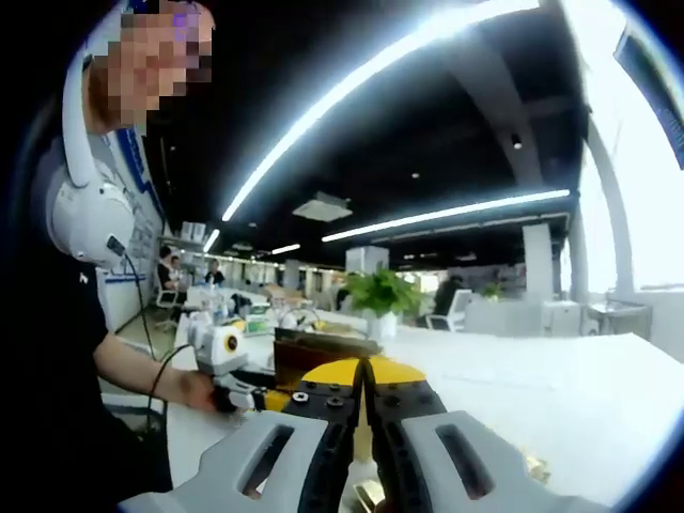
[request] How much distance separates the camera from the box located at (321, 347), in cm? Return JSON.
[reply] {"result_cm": 23}
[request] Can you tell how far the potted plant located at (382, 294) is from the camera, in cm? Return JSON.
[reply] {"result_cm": 97}
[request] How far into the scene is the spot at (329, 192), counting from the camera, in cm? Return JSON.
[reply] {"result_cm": 389}
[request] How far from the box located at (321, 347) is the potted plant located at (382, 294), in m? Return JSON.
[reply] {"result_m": 0.76}
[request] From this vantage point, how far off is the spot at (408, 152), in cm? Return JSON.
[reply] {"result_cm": 281}
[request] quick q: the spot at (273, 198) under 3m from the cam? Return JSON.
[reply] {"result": false}
